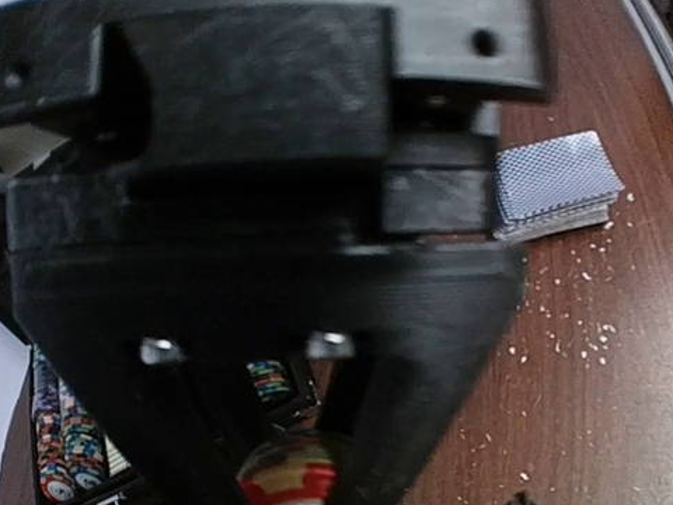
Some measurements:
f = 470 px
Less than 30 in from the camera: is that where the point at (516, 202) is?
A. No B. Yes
B
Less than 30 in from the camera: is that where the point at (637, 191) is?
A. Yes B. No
A
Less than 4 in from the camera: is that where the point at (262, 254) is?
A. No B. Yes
B
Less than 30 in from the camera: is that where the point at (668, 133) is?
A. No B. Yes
B
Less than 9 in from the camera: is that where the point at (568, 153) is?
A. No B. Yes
A
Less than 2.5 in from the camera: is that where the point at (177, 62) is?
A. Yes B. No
A
